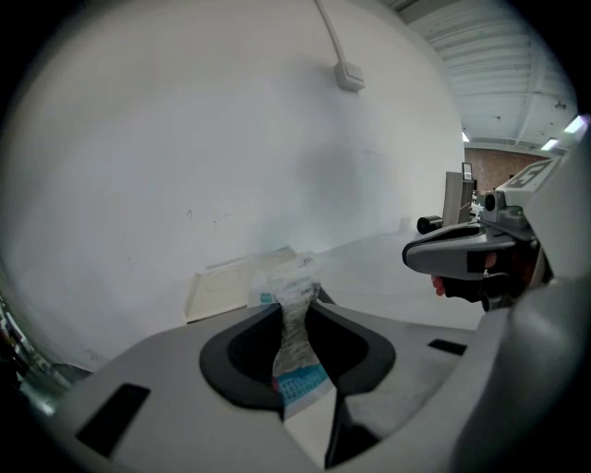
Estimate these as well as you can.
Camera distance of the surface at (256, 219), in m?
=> 0.360 m
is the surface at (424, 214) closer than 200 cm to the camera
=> Yep
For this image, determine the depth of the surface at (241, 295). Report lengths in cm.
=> 22.5 cm
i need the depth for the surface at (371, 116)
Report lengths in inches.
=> 14.9 in
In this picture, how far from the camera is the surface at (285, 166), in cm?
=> 34.4 cm
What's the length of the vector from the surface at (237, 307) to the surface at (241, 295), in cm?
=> 2.7 cm
